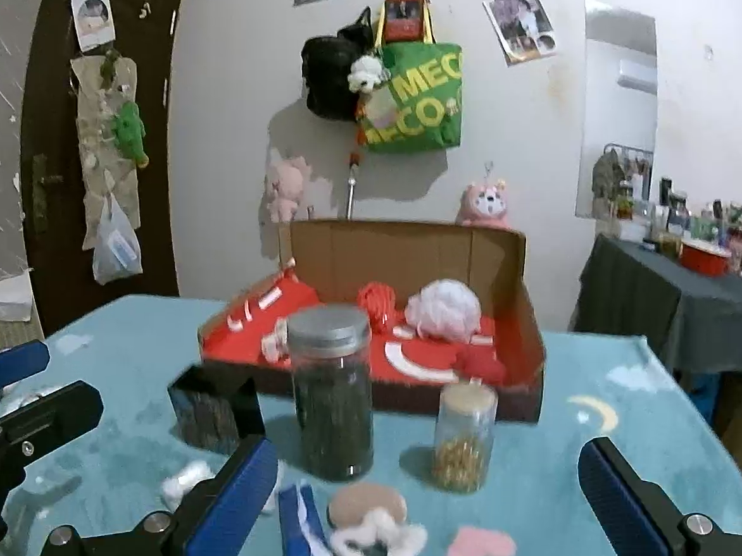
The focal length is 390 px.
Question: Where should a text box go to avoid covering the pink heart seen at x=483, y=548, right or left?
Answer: left

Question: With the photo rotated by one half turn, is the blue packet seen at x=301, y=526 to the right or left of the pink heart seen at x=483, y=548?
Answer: right

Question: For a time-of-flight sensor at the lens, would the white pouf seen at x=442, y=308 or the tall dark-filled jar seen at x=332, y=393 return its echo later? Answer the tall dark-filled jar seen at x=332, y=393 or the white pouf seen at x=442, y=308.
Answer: the white pouf

